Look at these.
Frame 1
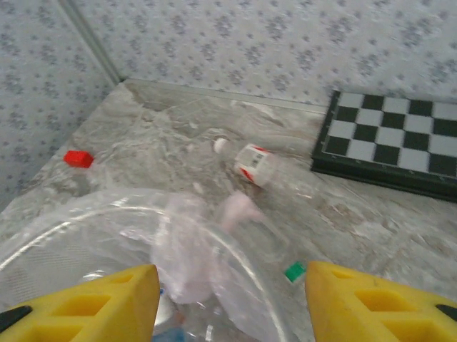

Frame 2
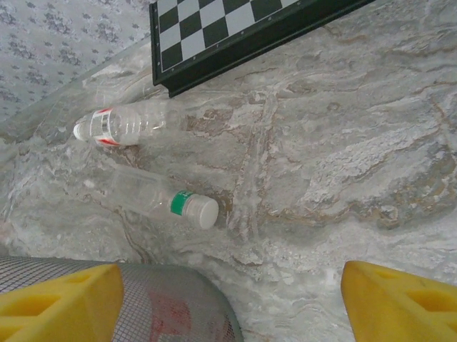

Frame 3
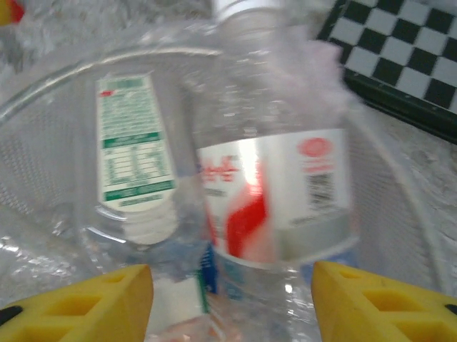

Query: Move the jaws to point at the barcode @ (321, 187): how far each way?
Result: Approximately 34 mm to the right and 21 mm up.
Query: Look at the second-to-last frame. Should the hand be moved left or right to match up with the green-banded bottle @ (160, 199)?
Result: Going by the photo, left.
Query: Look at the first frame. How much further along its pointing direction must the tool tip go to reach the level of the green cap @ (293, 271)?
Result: Roughly 218 mm ahead of the tips.
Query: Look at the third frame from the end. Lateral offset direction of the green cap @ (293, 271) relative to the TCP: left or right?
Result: Right, judging by the image.
